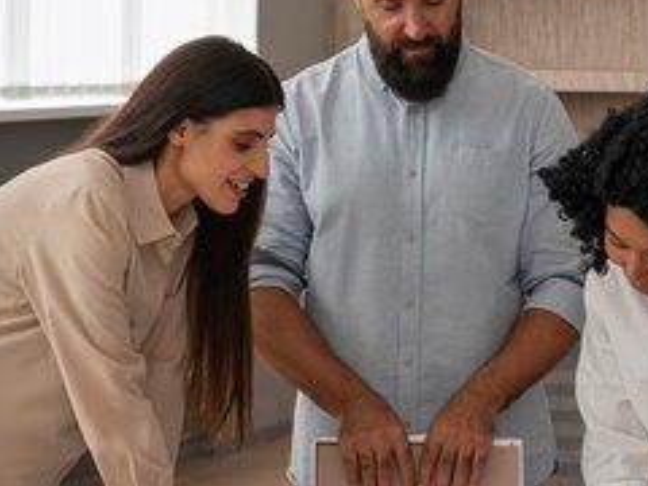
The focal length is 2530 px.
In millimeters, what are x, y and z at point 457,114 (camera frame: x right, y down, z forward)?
(208, -200, 3944)

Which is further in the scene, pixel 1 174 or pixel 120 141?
pixel 1 174

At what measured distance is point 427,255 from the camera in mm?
3919

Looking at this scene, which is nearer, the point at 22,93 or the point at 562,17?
the point at 22,93

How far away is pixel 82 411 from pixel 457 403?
27.1 inches

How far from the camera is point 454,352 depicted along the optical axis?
3902mm

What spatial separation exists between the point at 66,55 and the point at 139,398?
474cm

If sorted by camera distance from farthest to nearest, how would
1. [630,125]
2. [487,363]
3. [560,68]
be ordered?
[560,68]
[487,363]
[630,125]

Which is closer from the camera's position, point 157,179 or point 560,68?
point 157,179

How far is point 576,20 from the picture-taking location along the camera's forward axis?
9093 millimetres

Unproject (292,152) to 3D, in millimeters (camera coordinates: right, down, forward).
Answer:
(-49, -143, 4015)

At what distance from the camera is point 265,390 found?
29.1ft

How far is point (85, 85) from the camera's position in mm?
7925

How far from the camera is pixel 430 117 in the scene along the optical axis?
13.0ft

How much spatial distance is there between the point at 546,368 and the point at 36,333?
2.91 feet

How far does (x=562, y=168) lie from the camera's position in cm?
324

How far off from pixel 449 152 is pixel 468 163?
0.11ft

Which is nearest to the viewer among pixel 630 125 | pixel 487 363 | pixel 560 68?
pixel 630 125

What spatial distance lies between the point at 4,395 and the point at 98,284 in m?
0.24

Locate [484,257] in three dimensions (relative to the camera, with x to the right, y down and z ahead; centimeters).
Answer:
(25, 2, 392)

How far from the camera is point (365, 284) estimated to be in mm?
3934

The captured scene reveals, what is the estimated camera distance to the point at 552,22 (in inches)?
359

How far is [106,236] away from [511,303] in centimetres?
94
